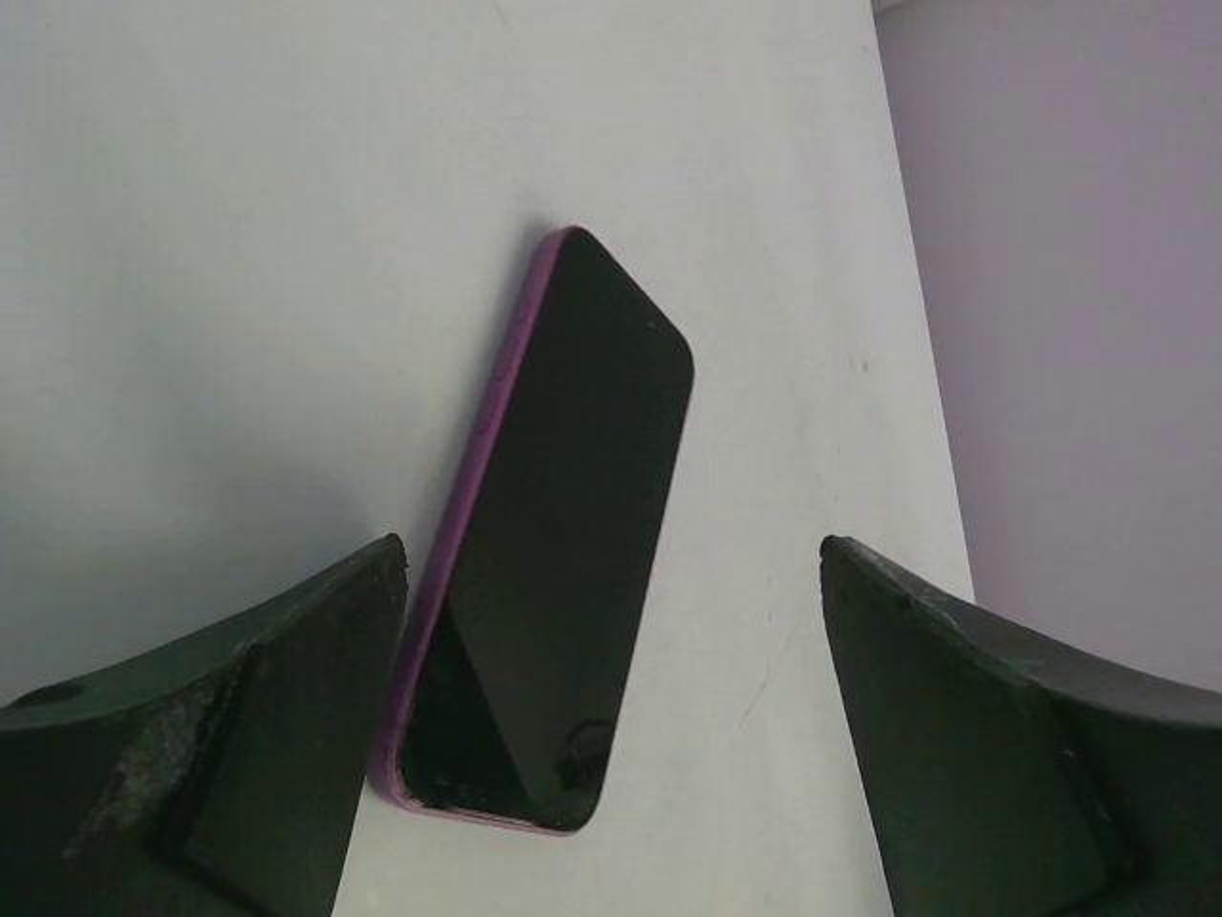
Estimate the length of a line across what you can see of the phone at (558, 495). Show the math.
True size ≈ 14.5 cm
Edge pixels: (475, 821), (618, 264)
Size in pixels = √((618 - 475)² + (821 - 264)²) = 575 px
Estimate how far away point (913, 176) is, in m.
0.579
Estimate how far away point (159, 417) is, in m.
0.112
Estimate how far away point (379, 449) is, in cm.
14.5
